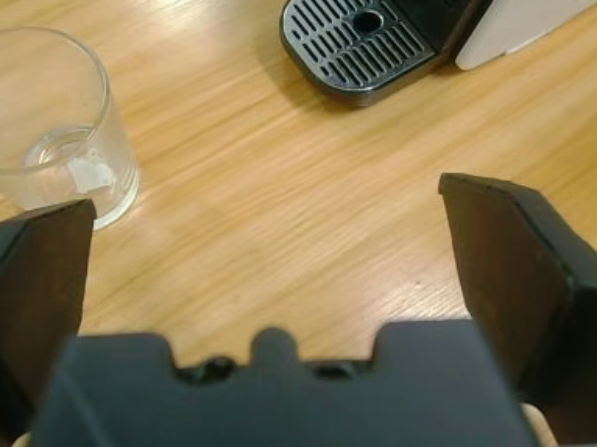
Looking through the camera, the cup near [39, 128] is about 25.7 centimeters away.
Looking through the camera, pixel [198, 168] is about 27.5 centimeters away.
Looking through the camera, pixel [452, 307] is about 26.8 centimeters away.
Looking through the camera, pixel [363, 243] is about 27.2 centimeters away.
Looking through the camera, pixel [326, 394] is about 5.1 centimeters away.
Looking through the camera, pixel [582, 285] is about 7.6 centimeters away.
